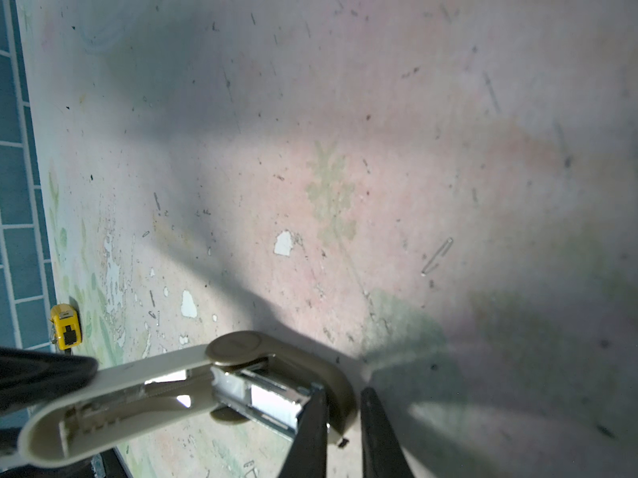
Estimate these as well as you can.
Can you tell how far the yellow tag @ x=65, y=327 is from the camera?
38 cm

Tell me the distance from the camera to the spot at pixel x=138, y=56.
19 cm

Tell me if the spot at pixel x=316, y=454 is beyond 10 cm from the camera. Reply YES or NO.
NO

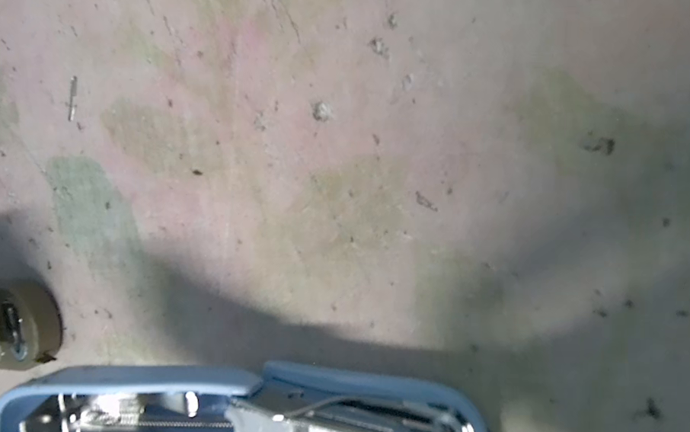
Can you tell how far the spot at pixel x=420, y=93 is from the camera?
11 cm

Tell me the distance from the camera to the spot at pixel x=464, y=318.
11 cm

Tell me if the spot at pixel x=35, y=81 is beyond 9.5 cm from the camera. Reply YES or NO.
YES

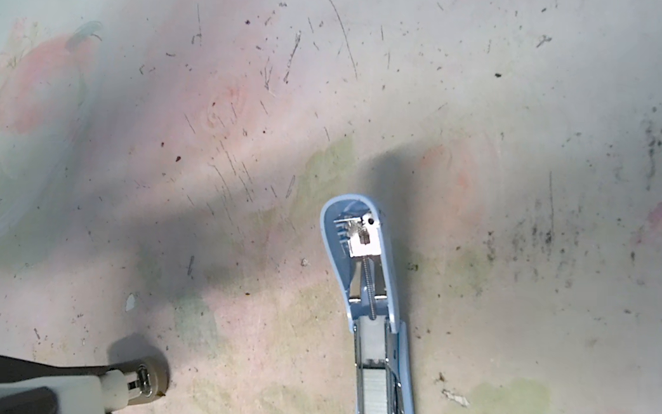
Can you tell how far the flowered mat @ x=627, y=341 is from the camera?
16 cm

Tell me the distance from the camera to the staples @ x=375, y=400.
18 cm

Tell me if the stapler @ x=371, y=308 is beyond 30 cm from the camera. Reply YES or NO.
NO

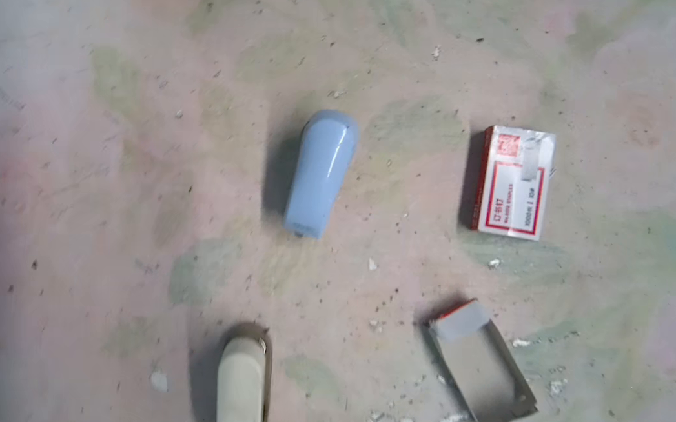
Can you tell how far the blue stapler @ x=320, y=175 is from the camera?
22 cm

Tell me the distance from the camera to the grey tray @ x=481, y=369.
25 cm

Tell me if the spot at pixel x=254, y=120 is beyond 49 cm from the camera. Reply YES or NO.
NO

